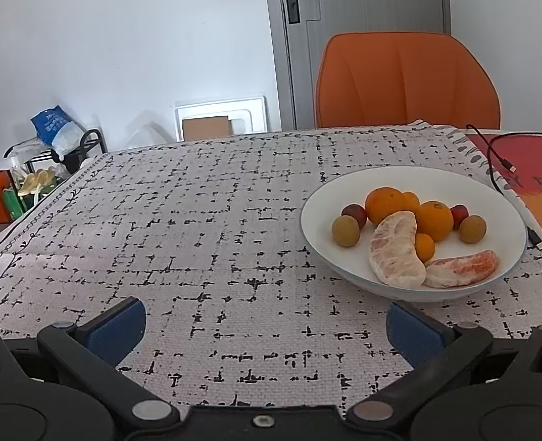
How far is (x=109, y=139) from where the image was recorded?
76.79 inches

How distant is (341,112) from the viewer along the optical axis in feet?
2.629

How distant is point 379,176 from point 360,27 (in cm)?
149.4

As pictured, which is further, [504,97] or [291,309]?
[504,97]

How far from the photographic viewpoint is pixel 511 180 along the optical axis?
43.5 centimetres

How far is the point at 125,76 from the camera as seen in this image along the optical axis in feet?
5.800

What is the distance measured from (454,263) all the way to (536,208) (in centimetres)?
21.1

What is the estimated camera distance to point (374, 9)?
1.525 meters

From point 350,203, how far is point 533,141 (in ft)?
1.443

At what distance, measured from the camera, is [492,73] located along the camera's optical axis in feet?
4.017

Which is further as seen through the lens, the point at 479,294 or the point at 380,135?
the point at 380,135

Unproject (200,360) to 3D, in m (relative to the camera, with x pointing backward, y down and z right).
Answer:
(-0.250, 0.099, -0.049)

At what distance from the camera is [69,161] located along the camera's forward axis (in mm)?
1853

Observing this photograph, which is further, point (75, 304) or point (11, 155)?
point (11, 155)

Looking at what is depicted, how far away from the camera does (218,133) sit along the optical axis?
1847 millimetres

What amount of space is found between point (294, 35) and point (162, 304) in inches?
64.06

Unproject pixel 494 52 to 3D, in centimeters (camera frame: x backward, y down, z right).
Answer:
(-116.8, -64.3, 86.9)
